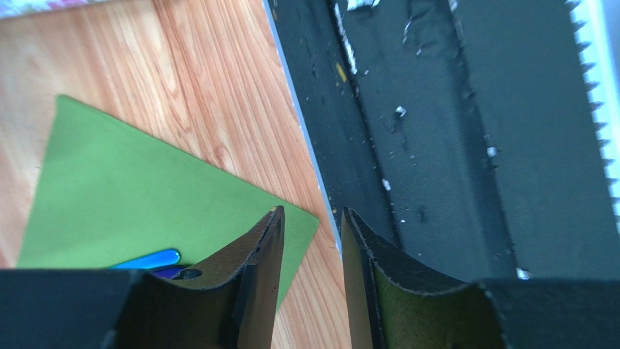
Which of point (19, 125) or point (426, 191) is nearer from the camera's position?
point (426, 191)

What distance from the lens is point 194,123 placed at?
208 mm

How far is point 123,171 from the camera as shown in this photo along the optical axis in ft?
0.720

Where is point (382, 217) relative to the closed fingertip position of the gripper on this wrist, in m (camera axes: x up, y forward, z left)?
(-0.006, 0.050, -0.044)

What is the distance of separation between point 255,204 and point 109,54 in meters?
0.141

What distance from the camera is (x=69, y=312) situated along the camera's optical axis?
1.21 inches

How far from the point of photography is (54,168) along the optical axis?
22.9cm

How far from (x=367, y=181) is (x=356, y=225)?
8.1 centimetres

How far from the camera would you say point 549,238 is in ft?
0.584

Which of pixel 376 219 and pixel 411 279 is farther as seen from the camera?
pixel 376 219

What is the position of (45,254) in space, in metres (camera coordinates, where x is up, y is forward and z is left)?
(-0.059, 0.241, 0.209)

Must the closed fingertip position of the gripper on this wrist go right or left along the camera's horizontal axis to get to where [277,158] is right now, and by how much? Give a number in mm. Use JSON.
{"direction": "left", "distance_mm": 23}

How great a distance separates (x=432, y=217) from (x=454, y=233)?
0.053 feet

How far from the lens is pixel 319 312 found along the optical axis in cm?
21.3

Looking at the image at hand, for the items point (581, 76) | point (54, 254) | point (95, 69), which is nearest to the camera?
point (581, 76)

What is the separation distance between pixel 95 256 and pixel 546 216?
30.4cm

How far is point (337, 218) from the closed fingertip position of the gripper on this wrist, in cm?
5.6

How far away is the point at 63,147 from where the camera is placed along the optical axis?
0.225 m

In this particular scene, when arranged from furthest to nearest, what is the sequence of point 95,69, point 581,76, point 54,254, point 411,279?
point 54,254 → point 95,69 → point 581,76 → point 411,279

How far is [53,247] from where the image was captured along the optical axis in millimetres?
239

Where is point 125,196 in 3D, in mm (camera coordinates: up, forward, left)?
(-13, 222, 134)

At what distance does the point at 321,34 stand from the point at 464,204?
5.21 inches

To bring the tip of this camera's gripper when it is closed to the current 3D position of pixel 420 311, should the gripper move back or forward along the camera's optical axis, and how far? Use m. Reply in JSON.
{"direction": "back", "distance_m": 0.104}

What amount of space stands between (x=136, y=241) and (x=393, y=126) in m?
0.196

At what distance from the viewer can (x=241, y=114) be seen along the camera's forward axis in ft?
0.663

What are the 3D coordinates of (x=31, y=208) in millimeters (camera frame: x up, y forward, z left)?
(-23, 237, 215)

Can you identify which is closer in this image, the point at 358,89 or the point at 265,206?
the point at 358,89
